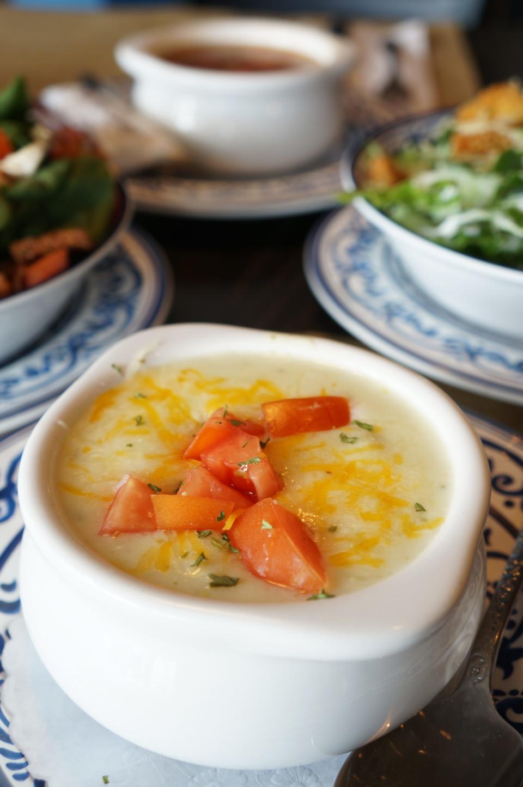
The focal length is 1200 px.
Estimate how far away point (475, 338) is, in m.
0.50
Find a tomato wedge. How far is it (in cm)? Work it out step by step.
Position in the image: (278, 547)
Edges: (243, 513), (321, 588)
Span in pixels = sqrt((321 - 243)^2 + (588 - 513)^2) = 108 px
True span: about 2.7 cm
Depth = focal length * true span / span in pixels = 1200 * 2.7 / 108 = 30.0 cm
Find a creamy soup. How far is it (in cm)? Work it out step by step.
Position in the image: (318, 475)
Edges: (60, 459), (447, 487)
Span in pixels = sqrt((447 - 60)^2 + (487 - 459)^2) = 388 px
True span: about 10.7 cm
Depth = focal length * true span / span in pixels = 1200 * 10.7 / 388 = 33.1 cm
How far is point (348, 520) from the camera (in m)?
0.31
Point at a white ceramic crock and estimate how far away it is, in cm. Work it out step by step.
Position in the image: (249, 645)
Edges: (22, 598), (482, 604)
Span in pixels = sqrt((482 - 22)^2 + (604 - 598)^2) = 460 px
True span: about 11.1 cm
Depth = focal length * true span / span in pixels = 1200 * 11.1 / 460 = 29.0 cm
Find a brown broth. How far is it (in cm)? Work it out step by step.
Position in the image: (236, 58)
Edges: (158, 55), (316, 63)
Span in pixels = sqrt((316 - 158)^2 + (63 - 55)^2) = 158 px
True span: about 9.2 cm
Depth = focal length * true span / span in pixels = 1200 * 9.2 / 158 = 69.9 cm
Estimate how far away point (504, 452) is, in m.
0.40
